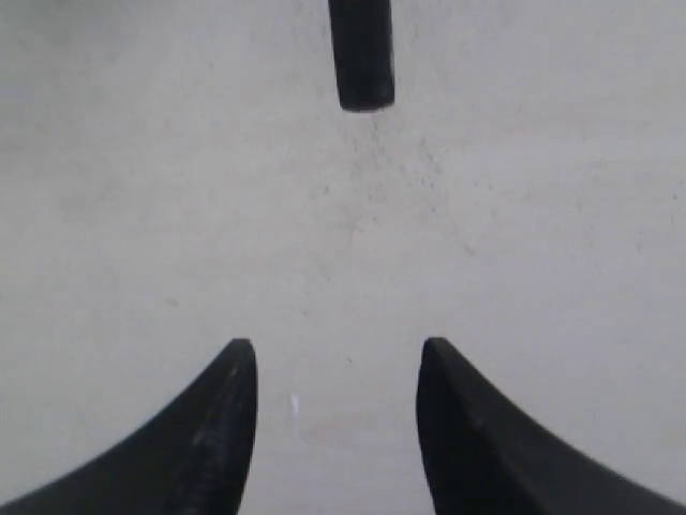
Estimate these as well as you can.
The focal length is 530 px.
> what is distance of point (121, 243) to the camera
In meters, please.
Point (121, 243) sits 0.246 m from the camera.
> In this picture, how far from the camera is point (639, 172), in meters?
The camera sees point (639, 172) at a depth of 0.213 m.
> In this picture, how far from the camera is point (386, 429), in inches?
From where the picture was taken, point (386, 429) is about 8.9 in away.
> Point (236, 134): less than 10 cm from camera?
no
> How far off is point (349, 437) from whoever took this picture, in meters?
The depth of point (349, 437) is 0.228 m.
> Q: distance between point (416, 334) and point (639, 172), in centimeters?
As the crow flies, point (416, 334) to point (639, 172) is 11.1 cm.
